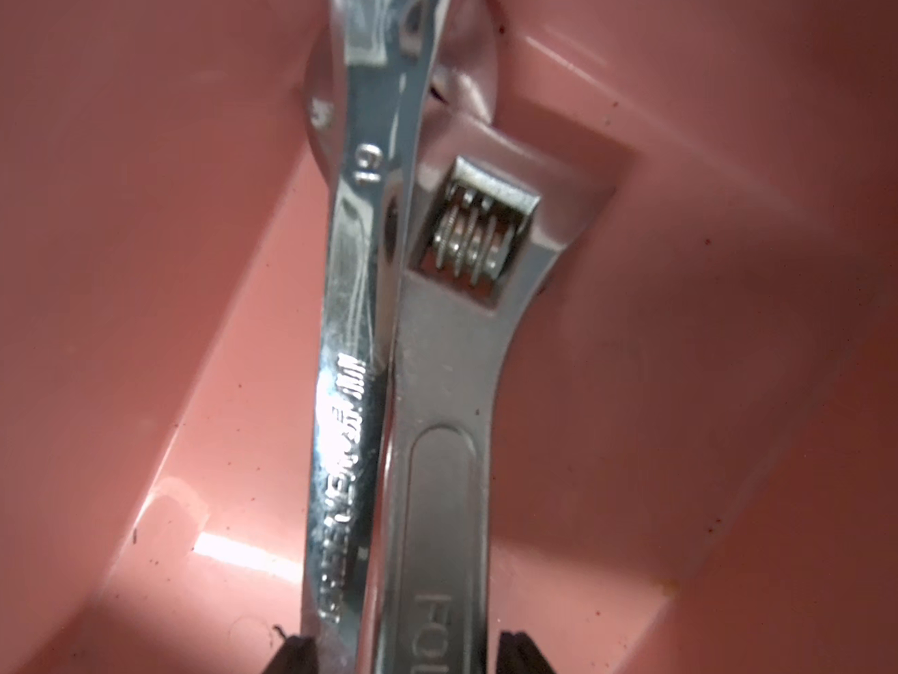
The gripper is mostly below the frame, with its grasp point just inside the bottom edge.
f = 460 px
closest to end effector among the combination wrench at [352, 386] and the adjustable wrench at [445, 520] = The adjustable wrench
